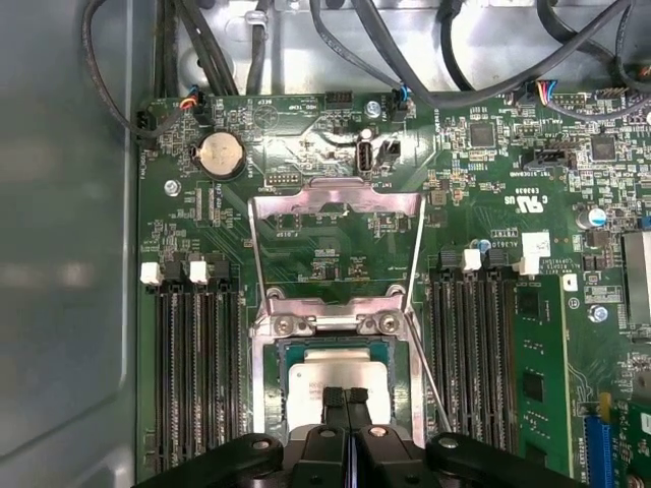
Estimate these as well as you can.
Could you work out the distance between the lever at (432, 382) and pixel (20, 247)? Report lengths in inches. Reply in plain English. About 6.4 inches, straight-line.
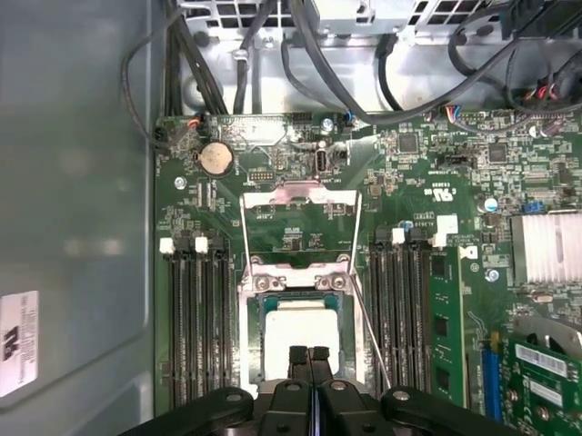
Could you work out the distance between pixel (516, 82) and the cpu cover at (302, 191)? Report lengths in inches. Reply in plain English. About 6.4 inches, straight-line.
